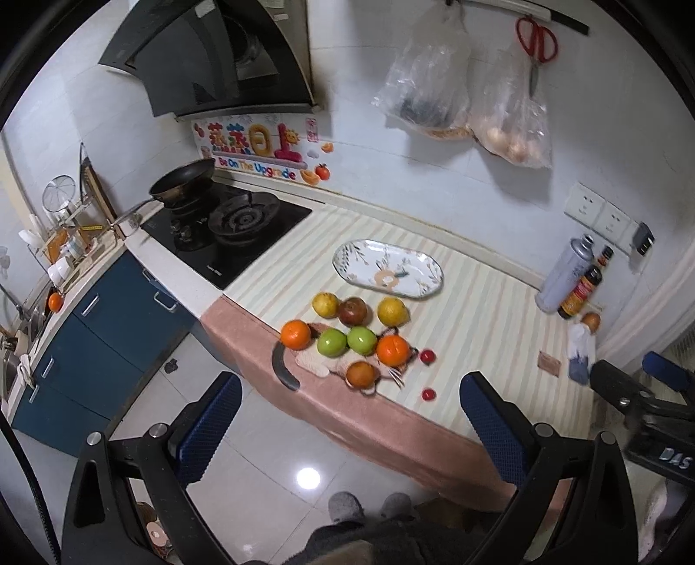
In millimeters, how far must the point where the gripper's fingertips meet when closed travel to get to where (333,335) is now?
398

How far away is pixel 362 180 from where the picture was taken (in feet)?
2.480

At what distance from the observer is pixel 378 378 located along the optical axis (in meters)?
0.511

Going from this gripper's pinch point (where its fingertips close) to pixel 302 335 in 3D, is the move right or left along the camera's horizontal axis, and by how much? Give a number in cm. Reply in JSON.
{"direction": "left", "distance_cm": 9.4}

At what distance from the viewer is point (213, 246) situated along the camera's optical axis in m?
0.766

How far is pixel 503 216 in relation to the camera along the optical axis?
58.5 cm

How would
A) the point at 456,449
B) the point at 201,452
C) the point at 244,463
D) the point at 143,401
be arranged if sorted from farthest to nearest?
the point at 143,401 > the point at 244,463 > the point at 456,449 > the point at 201,452

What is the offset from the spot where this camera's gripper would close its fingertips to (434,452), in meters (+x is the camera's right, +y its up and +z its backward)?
(0.156, -0.253, -0.282)

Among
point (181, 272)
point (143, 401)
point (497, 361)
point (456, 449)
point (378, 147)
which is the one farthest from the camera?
point (143, 401)

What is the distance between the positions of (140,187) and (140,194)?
35 mm

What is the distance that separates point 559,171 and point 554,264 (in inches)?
10.48

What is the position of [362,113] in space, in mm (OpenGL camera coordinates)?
(34, 480, -586)

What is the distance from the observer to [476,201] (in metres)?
0.603

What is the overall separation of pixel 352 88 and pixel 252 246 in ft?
1.760

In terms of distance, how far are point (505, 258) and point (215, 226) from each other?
88.6 cm

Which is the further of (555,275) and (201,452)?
(555,275)

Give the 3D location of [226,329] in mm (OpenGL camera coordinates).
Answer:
(-292, -81, -583)

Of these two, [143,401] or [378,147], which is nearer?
[378,147]

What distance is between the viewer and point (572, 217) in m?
0.455

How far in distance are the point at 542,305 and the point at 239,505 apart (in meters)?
1.445

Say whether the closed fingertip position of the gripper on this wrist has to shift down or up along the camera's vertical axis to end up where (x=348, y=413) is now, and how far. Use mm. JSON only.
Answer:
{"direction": "down", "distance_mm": 186}

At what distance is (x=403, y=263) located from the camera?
693 millimetres

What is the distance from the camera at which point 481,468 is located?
38.1 cm

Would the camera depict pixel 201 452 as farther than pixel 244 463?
No

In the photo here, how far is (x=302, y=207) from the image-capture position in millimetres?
875

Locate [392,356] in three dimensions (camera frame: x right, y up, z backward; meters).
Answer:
(0.081, -0.116, -0.499)

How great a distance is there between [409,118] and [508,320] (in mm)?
522
